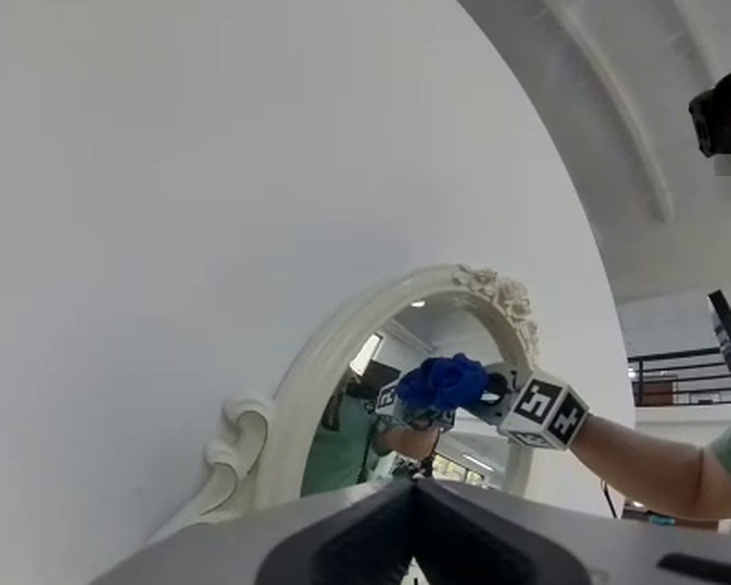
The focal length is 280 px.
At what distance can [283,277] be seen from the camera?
36.0cm

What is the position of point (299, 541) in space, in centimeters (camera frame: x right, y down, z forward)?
(-2.1, 6.5, 5.6)

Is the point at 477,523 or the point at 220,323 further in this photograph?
the point at 220,323

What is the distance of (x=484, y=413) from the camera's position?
14.04 inches

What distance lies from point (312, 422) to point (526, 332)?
45.9cm

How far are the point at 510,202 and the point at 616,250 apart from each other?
522.1 cm

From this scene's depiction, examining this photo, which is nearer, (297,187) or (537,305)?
(297,187)

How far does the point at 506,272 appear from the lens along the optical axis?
0.616 m

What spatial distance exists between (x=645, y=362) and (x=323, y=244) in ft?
15.943

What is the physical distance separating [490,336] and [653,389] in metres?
4.105

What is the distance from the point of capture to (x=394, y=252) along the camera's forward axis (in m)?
0.459

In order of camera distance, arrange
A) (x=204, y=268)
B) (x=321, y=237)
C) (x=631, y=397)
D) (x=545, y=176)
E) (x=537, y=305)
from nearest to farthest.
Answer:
1. (x=204, y=268)
2. (x=321, y=237)
3. (x=537, y=305)
4. (x=545, y=176)
5. (x=631, y=397)

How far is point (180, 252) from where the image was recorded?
1.012 ft

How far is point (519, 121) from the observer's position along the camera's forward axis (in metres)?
0.982

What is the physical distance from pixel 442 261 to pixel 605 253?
558.4cm

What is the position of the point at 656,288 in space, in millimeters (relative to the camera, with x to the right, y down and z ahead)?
(5410, -330, 3566)

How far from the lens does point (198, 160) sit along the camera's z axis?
13.59 inches

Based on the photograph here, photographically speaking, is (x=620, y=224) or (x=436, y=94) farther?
(x=620, y=224)

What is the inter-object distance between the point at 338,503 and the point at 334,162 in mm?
468

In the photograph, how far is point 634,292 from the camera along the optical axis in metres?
3.923

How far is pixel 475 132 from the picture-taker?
0.726m

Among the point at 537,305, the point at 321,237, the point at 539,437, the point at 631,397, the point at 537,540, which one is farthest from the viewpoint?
the point at 631,397

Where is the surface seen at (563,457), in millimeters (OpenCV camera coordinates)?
(572, 471, 585)
